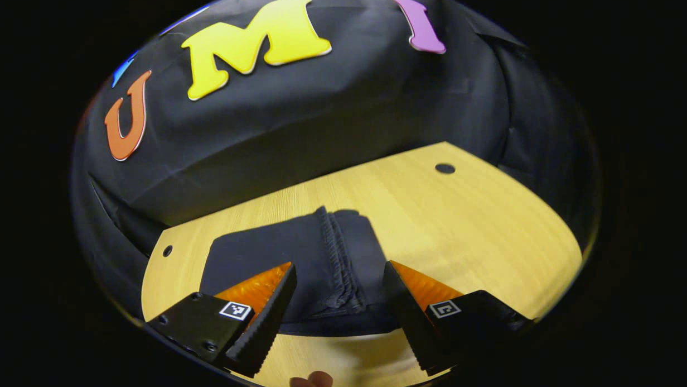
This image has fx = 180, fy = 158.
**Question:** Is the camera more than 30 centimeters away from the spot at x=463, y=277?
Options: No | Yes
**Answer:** No

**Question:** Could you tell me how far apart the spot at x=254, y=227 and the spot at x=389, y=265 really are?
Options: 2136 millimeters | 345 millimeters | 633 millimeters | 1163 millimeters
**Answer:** 345 millimeters

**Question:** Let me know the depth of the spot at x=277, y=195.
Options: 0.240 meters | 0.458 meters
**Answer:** 0.458 meters

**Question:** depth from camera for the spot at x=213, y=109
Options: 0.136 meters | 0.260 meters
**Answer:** 0.260 meters

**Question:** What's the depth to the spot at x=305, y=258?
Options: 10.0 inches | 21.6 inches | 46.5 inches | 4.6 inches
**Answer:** 10.0 inches

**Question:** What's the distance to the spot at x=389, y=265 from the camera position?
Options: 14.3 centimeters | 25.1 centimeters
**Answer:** 14.3 centimeters

